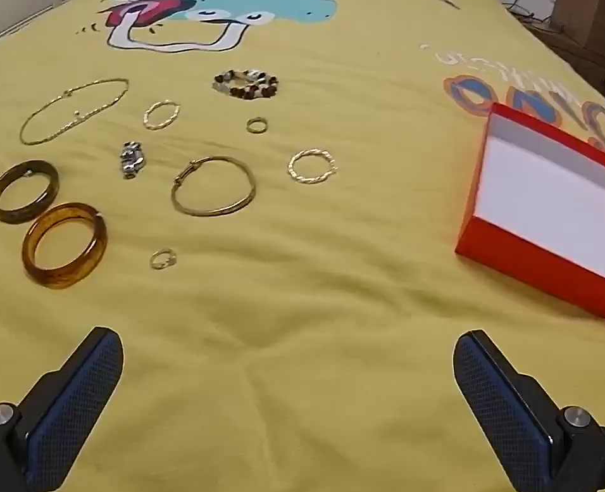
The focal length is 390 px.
Find the real distance, not the image one, between the spot at pixel (x=218, y=107) and the spot at pixel (x=40, y=129). Report lengths in metres. Use a full sentence.
Answer:
The distance of the spot at pixel (x=218, y=107) from the spot at pixel (x=40, y=129) is about 0.207 m.
How far off is the spot at pixel (x=41, y=262) from whoever took this picture? Report lengths in metres. Use a full sentence.
Answer:
The distance between the lens and the spot at pixel (x=41, y=262) is 0.246 m.
If you stretched a string from the spot at pixel (x=377, y=117) straight to the spot at pixel (x=41, y=262), how long would it be? Report lengths in metres. Use a full sentence.
Answer:
Measured in 3D, the distance from the spot at pixel (x=377, y=117) to the spot at pixel (x=41, y=262) is 0.337 m.
Nearer to camera: the spot at pixel (x=377, y=117), or the spot at pixel (x=19, y=25)? Use a full sentence.
Answer:
In this photo, of the spot at pixel (x=377, y=117) and the spot at pixel (x=19, y=25), the one closer to the camera is the spot at pixel (x=377, y=117).
Okay, the spot at pixel (x=40, y=129) versus the spot at pixel (x=433, y=421): which one's closer to the camera? Use a full sentence.
Answer:
Comparing how far the spot at pixel (x=40, y=129) and the spot at pixel (x=433, y=421) are from the camera, the nearer is the spot at pixel (x=433, y=421).
how far away is the spot at pixel (x=218, y=107) from the camera in this shot
Report lengths in metres. Use a full sentence.
Answer:
The depth of the spot at pixel (x=218, y=107) is 0.381 m.
How far is the spot at pixel (x=77, y=109) from where the picture was taken? Report lengths in metres. Use a full sentence.
Answer:
Looking through the camera, the spot at pixel (x=77, y=109) is about 0.373 m away.
